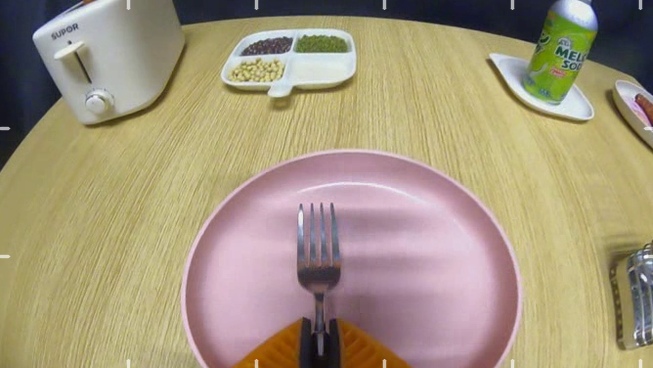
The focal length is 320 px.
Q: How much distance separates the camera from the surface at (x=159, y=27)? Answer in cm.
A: approximately 30.1 cm
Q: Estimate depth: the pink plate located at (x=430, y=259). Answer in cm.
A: approximately 19.4 cm
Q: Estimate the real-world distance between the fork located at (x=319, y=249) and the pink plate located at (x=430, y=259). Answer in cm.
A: approximately 7.3 cm
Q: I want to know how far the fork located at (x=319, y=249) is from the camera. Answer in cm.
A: approximately 18.8 cm
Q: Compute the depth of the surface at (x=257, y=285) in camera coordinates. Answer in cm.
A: approximately 18.3 cm
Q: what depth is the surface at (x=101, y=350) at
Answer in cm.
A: approximately 14.9 cm
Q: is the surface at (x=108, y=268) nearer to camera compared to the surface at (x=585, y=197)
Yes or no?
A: yes
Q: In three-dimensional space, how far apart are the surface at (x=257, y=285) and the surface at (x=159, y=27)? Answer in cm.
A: approximately 34.6 cm
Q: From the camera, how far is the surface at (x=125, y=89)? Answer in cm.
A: approximately 27.4 cm
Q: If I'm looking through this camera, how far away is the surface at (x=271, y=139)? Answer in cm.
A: approximately 27.7 cm
